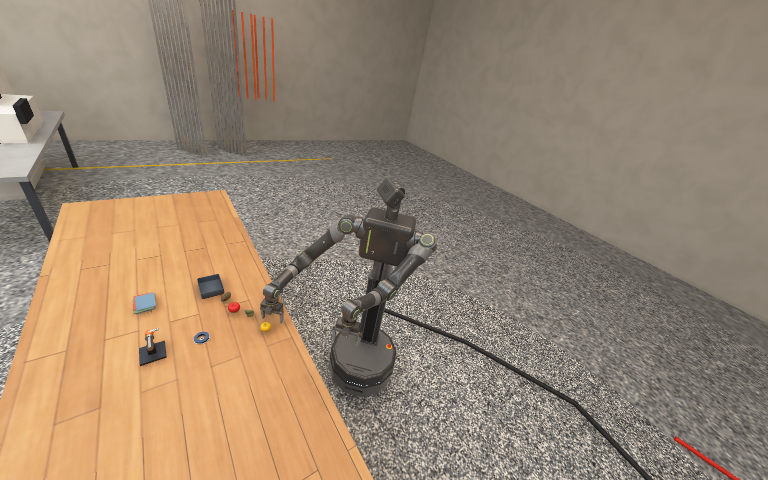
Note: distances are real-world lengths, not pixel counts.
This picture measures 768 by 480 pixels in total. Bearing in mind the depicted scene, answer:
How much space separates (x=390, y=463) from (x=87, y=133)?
718.7cm

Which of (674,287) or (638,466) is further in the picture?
(674,287)

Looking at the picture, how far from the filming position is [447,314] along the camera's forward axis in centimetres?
322.0

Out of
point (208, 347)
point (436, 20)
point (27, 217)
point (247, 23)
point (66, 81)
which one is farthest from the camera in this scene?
point (436, 20)

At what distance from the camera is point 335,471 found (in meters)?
1.15

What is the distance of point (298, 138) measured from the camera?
754.9 centimetres

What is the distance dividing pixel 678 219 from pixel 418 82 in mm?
6789

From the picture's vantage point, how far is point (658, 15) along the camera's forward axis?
14.568ft

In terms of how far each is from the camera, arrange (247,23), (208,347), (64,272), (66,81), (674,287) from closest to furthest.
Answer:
(208,347), (64,272), (674,287), (66,81), (247,23)

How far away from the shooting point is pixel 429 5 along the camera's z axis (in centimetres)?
763.8

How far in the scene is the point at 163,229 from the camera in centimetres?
222.0

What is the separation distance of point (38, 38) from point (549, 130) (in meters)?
8.69

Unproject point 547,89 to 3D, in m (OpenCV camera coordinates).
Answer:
(3.199, -2.945, 5.858)

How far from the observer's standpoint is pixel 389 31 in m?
7.42

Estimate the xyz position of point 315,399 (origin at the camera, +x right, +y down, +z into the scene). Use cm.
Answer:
(-31.3, 72.8, 136.6)

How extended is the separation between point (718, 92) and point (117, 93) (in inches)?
370.60

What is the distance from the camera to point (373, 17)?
7037 millimetres

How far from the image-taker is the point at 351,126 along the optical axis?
26.885 feet

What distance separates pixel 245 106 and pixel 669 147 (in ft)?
25.59

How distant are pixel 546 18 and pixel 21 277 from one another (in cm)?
831.5

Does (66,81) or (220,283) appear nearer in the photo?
(220,283)

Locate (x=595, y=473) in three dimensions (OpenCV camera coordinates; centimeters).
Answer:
(150.2, 165.8, 212.5)

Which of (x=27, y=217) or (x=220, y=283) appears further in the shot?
(x=27, y=217)
